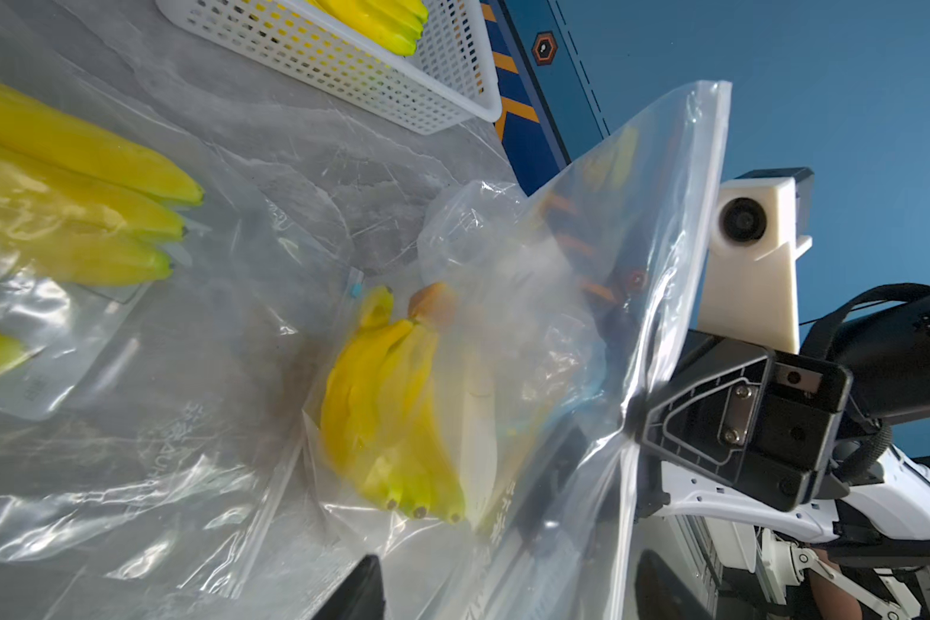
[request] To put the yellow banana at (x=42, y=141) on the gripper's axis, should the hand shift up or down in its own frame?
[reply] You'd move up.
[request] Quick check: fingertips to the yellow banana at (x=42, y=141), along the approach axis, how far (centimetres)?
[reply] Roughly 19 centimetres.
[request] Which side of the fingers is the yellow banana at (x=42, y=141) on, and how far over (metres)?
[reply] For the yellow banana at (x=42, y=141): 0.27 metres left.
